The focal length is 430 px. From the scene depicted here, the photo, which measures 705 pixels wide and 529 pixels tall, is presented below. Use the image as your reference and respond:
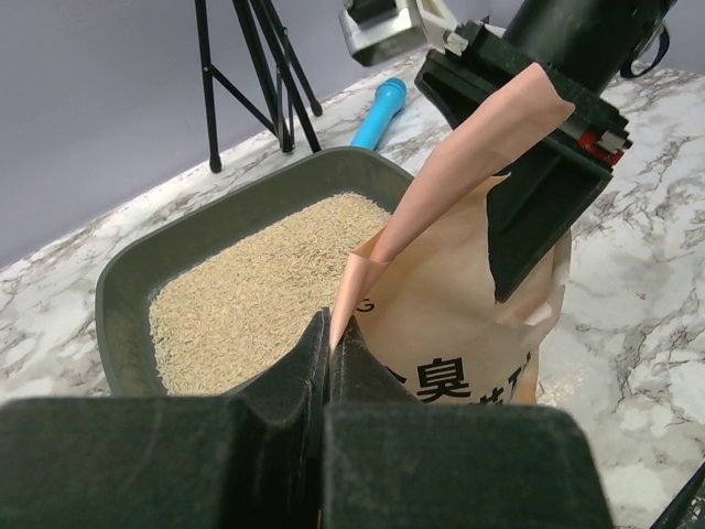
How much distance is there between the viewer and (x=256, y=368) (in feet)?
1.365

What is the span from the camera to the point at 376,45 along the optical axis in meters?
0.227

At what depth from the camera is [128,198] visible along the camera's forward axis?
0.670 meters

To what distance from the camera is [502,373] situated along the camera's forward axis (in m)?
0.188

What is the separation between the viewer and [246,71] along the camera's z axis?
2.121 feet

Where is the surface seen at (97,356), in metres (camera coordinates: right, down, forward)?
(-0.285, 0.096, 0.471)

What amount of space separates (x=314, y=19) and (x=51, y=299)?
1.854ft

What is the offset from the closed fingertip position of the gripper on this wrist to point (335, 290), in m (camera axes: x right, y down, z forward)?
(-0.015, 0.003, 0.314)

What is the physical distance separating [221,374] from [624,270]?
411mm

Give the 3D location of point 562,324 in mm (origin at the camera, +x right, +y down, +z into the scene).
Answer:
(193, 51, 399)

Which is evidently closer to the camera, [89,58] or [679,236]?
[679,236]

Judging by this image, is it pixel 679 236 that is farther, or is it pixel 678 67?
pixel 678 67

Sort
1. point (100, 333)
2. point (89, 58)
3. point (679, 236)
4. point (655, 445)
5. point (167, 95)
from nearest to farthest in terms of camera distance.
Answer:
point (655, 445)
point (100, 333)
point (679, 236)
point (89, 58)
point (167, 95)

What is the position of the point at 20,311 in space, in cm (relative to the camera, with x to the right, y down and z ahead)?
(-42.7, 5.3, 54.3)

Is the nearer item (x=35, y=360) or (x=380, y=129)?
(x=35, y=360)

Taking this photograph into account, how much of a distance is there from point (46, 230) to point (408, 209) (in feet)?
2.270

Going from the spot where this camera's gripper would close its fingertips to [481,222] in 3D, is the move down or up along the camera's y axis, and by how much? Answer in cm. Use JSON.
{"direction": "up", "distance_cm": 3.5}

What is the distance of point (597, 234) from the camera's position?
1.513 feet

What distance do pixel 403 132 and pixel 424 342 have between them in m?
0.546

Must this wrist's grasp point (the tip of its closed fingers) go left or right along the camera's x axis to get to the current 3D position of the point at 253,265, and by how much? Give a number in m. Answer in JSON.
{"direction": "left", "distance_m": 0.115}

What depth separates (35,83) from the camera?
53.0 cm

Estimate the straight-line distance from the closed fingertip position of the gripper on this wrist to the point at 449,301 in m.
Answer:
0.043

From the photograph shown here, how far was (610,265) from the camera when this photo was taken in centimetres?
43.3

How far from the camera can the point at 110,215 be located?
650mm

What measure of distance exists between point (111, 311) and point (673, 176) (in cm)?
64.4

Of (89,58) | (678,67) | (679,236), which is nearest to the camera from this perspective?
(679,236)

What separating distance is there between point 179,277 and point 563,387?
433 millimetres
